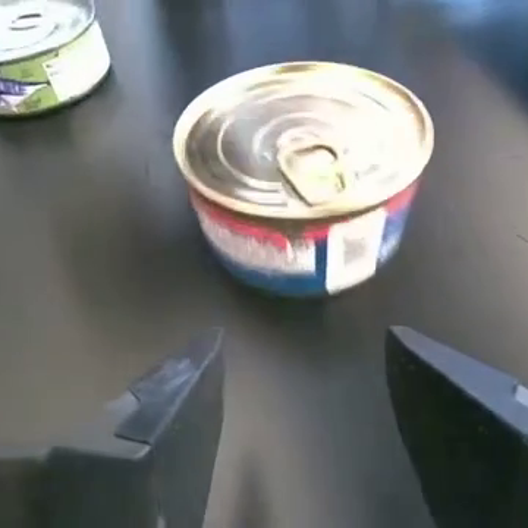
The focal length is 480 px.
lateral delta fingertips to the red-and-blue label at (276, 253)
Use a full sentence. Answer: The left-right offset of the red-and-blue label at (276, 253) with respect to the end effector is 0.7 centimeters left.
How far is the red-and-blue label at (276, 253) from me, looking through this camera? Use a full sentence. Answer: Along the camera's viewing axis, the red-and-blue label at (276, 253) is 15.0 centimeters out.
